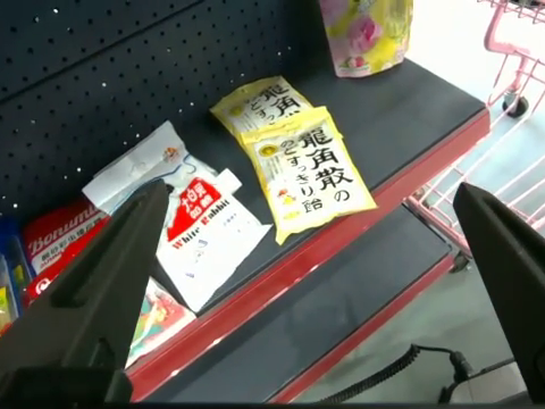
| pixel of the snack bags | (x=303, y=170) |
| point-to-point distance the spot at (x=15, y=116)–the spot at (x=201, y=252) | 28 cm. |
